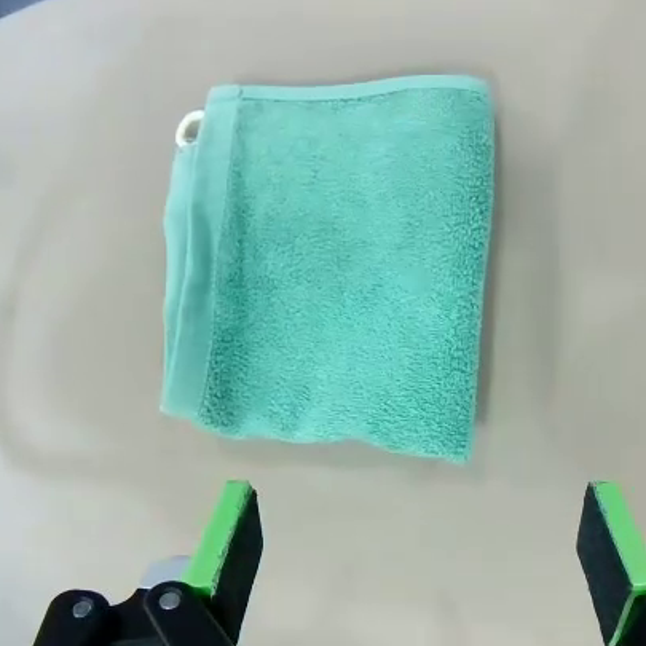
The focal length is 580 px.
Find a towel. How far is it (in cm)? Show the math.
Position in the image: (329, 265)
Endpoints: (309, 442), (340, 84)
Size in pixels = √((340 − 309)² + (442 − 84)²) = 359 px
Real size ≈ 19.6 cm
Distance = focal length × real size ÷ size in pixels = 580 × 19.6 ÷ 359 = 31.7 cm
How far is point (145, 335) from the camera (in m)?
0.336
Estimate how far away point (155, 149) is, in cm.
31.9
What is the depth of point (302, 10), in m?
0.290
